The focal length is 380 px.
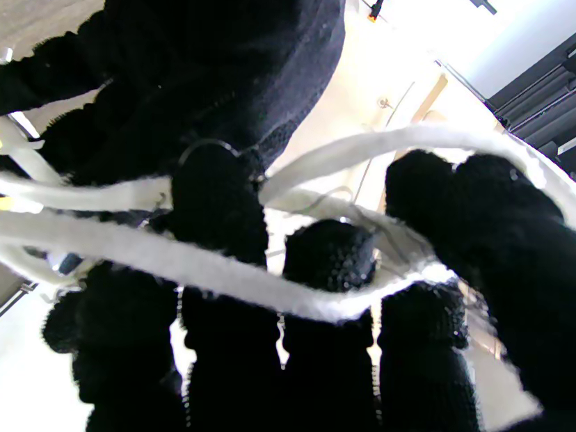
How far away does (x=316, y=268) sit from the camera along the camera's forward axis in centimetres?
8.2

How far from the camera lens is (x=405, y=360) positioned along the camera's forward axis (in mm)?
102

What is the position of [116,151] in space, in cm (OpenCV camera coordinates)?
(-4.8, -1.8, 10.7)

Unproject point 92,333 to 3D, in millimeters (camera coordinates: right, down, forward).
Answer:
(-41, 25, 79)

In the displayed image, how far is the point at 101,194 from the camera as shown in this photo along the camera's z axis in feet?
0.35

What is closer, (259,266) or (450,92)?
(259,266)

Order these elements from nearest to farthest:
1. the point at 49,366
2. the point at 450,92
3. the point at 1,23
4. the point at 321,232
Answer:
the point at 321,232
the point at 1,23
the point at 49,366
the point at 450,92

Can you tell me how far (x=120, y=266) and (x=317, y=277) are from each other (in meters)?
0.04

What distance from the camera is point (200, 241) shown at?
77 mm

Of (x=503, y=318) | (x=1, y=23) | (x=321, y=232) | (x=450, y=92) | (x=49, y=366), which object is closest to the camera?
(x=503, y=318)

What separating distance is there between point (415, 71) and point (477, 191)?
938 millimetres

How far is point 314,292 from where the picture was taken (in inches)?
3.17

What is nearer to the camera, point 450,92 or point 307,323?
point 307,323

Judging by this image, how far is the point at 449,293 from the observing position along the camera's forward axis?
104 millimetres

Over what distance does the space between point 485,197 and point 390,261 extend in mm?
27

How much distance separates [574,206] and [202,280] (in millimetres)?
1122

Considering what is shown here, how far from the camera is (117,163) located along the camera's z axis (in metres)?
0.11

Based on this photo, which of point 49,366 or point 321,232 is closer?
point 321,232

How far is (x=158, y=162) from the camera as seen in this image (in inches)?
4.15

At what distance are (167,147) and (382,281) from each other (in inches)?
2.63

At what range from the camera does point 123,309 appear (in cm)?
7.8

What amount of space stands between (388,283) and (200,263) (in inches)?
1.71

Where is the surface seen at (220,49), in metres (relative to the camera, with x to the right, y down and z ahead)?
(-0.017, -0.041, 0.095)
